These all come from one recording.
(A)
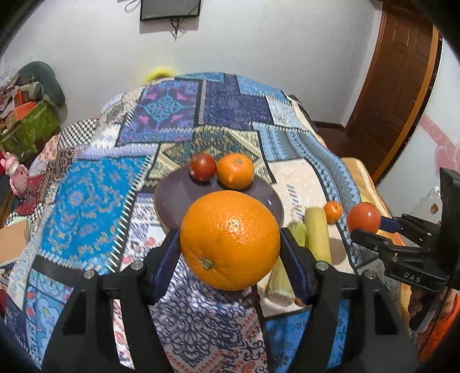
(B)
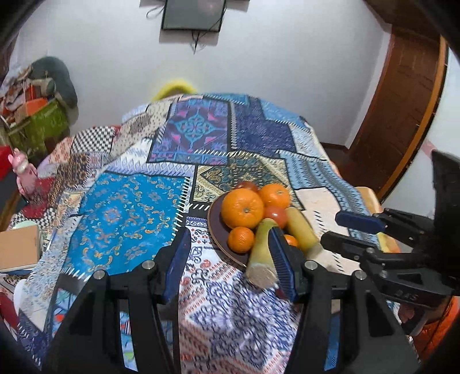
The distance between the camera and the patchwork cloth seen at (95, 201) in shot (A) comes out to 9.2 inches.
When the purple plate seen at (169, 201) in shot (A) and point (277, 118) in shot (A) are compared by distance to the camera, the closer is the purple plate seen at (169, 201) in shot (A).
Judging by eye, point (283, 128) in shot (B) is 21.9 inches from the camera.
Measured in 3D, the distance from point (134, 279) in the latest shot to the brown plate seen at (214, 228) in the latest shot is 7.9 inches.
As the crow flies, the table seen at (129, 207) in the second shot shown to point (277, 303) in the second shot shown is 11.1 inches.
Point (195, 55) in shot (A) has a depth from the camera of 39.7 inches.
